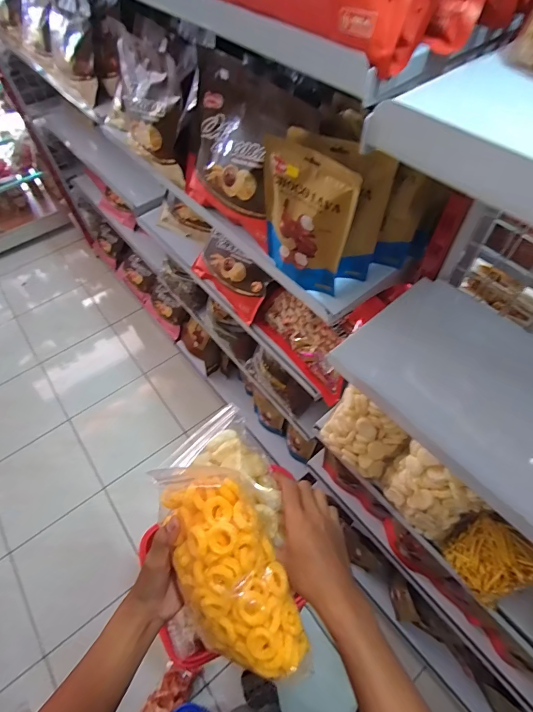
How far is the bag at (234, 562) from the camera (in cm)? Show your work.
Endpoints: (189, 470), (269, 679)
Physical size ≈ 26.1 cm
Apparent size = √((269 - 189)² + (679 - 470)²) = 224 px
Focal length ≈ 380 px
Distance from the camera = focal length · physical size / apparent size = 380 · 26.1 / 224 = 44.3 cm
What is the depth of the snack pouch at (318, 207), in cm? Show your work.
Endpoints: (310, 148), (310, 290)
Physical size ≈ 23.1 cm
Apparent size = 290 - 148 = 142 px
Distance from the camera = focal length · physical size / apparent size = 380 · 23.1 / 142 = 61.8 cm
